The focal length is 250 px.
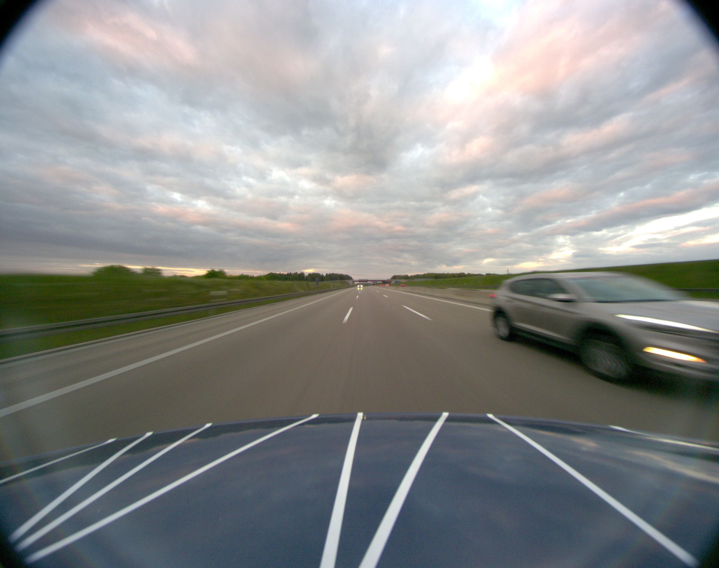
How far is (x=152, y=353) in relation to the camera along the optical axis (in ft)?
22.2

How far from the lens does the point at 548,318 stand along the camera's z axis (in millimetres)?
6673

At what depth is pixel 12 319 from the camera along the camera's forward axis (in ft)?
28.2

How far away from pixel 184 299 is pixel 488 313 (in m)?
17.7

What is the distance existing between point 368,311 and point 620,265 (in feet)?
128

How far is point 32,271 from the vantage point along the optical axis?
1130cm

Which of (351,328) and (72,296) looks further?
(72,296)

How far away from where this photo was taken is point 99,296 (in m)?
12.1

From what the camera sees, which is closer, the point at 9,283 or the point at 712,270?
the point at 9,283

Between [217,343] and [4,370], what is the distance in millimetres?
4135

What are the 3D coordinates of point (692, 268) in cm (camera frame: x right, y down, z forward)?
(3255, -181, 2477)

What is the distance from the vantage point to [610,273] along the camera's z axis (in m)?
33.0

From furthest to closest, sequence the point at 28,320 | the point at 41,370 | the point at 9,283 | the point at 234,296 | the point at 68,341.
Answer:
the point at 234,296
the point at 9,283
the point at 28,320
the point at 68,341
the point at 41,370

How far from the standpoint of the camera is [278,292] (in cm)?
3273

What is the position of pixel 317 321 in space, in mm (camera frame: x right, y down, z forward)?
(-2043, 1593, 11782)

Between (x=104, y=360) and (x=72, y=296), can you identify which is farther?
(x=72, y=296)

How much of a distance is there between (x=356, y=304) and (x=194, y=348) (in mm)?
13689

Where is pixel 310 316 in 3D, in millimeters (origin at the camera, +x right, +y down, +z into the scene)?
(-2683, 1602, 13477)

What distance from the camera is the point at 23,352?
7141 mm

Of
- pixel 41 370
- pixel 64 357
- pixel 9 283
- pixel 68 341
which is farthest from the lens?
pixel 9 283

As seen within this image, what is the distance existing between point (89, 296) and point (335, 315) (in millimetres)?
11400

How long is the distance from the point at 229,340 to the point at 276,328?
217 centimetres

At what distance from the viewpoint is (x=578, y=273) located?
3798cm
